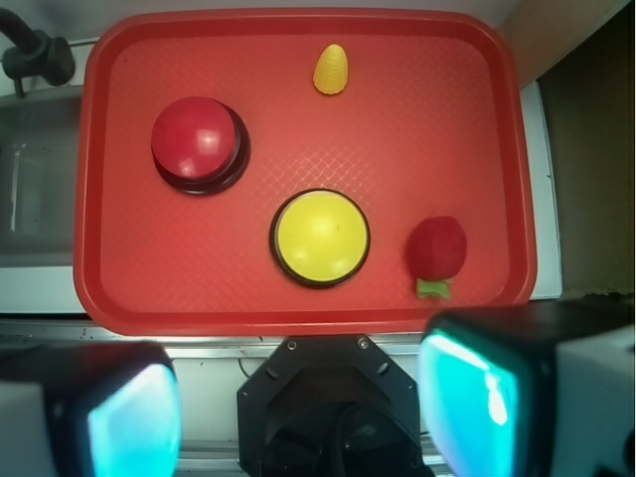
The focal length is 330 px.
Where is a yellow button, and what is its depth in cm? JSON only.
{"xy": [321, 237], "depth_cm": 25.9}
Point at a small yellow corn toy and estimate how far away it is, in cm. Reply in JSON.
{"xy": [331, 69], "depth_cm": 27.4}
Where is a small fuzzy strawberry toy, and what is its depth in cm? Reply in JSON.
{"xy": [436, 249], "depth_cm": 26.3}
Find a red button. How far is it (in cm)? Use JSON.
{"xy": [197, 139], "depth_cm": 25.8}
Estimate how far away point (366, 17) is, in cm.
30.0
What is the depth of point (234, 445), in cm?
27.6
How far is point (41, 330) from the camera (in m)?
0.283
